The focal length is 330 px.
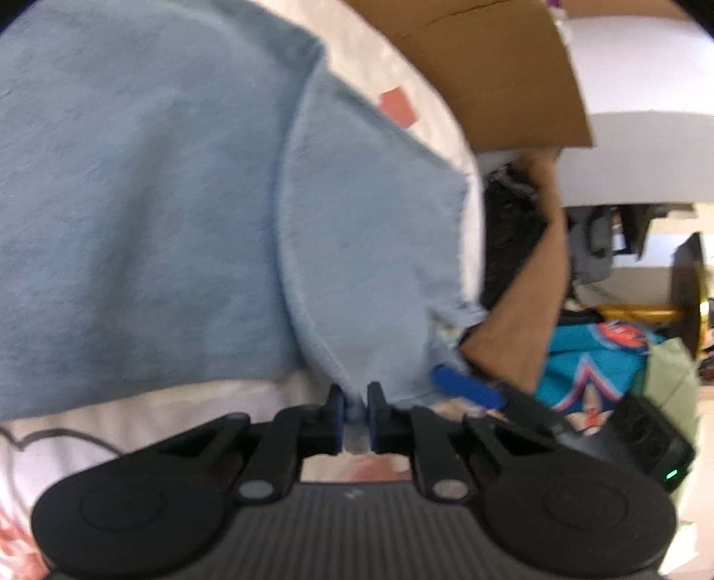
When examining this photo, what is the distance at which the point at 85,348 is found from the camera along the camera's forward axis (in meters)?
0.10

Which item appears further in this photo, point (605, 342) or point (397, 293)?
point (605, 342)

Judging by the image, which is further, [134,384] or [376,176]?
[376,176]

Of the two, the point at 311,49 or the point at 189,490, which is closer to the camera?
the point at 189,490

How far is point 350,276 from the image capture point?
0.708ft

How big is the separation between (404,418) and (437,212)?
24.6 centimetres

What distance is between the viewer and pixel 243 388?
0.524 ft

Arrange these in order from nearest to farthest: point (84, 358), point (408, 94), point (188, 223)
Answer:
point (84, 358) → point (188, 223) → point (408, 94)

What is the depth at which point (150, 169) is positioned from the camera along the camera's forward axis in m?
0.13

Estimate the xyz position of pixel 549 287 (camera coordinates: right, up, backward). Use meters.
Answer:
(0.260, 0.024, -0.387)

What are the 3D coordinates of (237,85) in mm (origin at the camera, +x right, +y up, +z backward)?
(-67, 127, -151)

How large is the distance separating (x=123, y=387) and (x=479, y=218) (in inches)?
18.11

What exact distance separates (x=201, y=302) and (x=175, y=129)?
92 mm

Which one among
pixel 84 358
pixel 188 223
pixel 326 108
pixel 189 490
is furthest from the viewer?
pixel 326 108

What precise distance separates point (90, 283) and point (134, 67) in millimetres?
118

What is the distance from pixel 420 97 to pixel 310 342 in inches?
13.35

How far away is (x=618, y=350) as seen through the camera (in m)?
0.44

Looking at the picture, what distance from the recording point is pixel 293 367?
0.18 metres

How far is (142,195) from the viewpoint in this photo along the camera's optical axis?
0.12m

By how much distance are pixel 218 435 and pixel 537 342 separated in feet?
1.48

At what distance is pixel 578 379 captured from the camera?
1.581 feet

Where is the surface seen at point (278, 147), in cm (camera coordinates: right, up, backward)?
(-4.4, 9.2, -17.4)

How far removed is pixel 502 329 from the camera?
1.235 ft
